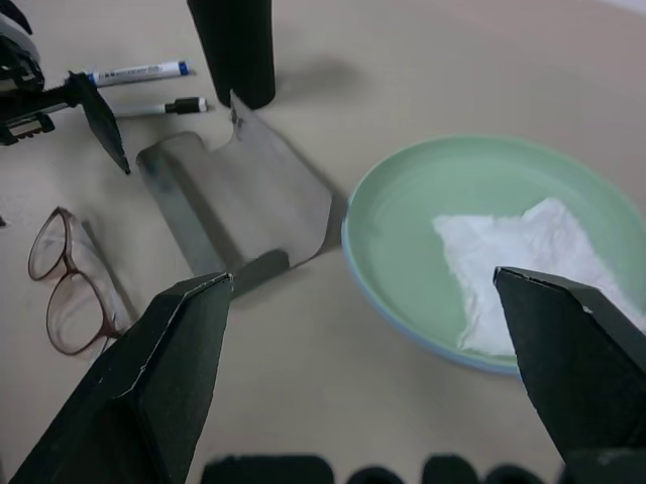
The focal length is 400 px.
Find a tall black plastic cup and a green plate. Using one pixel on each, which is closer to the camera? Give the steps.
Tall black plastic cup: pixel (249, 63), depth ≈ 36.4 cm
Green plate: pixel (471, 175), depth ≈ 31.1 cm
Depths: 31.1 < 36.4
Closer to the camera: green plate
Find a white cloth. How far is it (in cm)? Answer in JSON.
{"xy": [543, 241], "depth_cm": 26.1}
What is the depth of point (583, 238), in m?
0.260
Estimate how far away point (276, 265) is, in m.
0.276
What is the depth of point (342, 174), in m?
0.338
